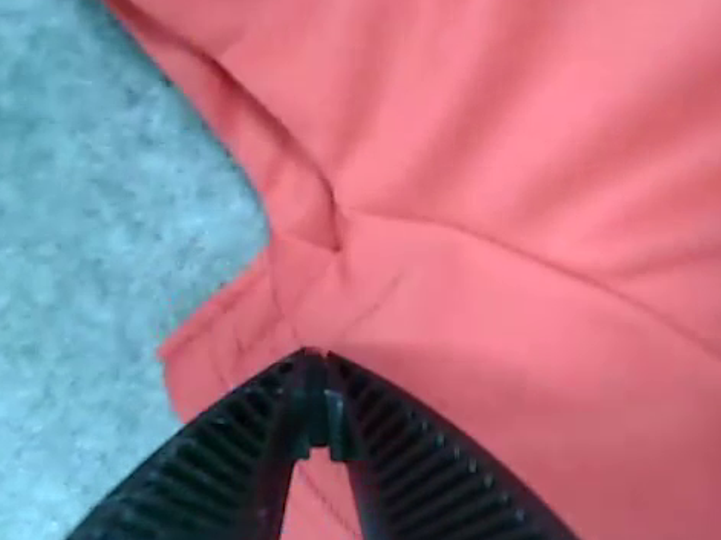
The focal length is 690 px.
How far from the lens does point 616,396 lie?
13.6 cm

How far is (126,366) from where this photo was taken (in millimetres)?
139

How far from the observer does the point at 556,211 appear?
0.122m

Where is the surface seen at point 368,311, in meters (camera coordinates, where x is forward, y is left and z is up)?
(0.132, -0.001, -0.008)

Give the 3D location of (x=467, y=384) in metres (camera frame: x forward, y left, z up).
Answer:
(0.137, -0.021, -0.023)

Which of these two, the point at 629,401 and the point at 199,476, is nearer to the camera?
the point at 199,476

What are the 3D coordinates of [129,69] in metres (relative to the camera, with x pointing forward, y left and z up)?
(0.114, 0.037, 0.033)

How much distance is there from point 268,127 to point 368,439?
0.178ft

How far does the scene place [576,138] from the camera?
11.7 cm

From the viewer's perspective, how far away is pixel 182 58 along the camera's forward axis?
113mm

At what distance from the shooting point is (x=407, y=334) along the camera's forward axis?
0.437ft

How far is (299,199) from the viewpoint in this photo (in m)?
0.124

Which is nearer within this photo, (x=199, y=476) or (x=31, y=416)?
(x=199, y=476)

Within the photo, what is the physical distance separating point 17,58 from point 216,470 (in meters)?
0.073

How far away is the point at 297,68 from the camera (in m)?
0.113

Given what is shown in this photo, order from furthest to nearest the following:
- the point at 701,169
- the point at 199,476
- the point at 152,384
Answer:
the point at 152,384 → the point at 701,169 → the point at 199,476

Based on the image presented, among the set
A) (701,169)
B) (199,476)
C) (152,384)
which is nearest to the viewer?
(199,476)

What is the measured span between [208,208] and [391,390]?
0.150 ft

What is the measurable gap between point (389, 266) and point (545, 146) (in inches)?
1.38

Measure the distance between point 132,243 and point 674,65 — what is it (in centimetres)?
9.8

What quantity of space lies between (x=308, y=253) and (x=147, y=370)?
42 millimetres

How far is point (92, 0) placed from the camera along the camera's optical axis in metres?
0.110

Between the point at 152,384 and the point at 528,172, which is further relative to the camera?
the point at 152,384
